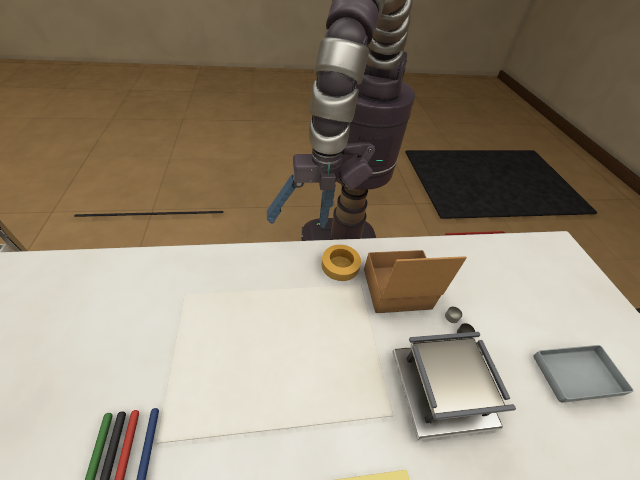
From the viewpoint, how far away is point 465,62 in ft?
13.508

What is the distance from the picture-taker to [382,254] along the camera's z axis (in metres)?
0.726

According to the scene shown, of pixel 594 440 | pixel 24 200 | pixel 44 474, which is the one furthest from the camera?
pixel 24 200

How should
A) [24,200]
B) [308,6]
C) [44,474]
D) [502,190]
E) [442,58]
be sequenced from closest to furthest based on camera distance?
[44,474], [24,200], [502,190], [308,6], [442,58]

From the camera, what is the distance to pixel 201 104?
10.297 feet

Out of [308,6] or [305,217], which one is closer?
[305,217]

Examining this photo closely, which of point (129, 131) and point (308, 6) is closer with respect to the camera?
point (129, 131)

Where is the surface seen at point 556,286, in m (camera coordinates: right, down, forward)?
(0.562, 0.111, 0.770)

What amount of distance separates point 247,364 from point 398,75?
0.945m

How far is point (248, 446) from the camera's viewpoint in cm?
50.5

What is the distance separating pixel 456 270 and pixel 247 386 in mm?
426

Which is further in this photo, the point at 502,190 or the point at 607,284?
the point at 502,190

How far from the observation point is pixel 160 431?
507 mm

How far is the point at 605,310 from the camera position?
733mm

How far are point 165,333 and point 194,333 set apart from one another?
5.5 centimetres

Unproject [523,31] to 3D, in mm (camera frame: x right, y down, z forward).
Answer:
(2425, -2485, 3858)

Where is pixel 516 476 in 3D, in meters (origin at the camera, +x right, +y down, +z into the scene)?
(0.306, 0.369, 0.505)

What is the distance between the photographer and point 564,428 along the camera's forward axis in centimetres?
55.8

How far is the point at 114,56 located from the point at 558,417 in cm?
470.8

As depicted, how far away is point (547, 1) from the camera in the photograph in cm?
351.3

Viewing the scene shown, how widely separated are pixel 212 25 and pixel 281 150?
1962 millimetres

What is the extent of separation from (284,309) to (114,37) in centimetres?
422.6

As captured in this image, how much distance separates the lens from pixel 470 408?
49.7 centimetres
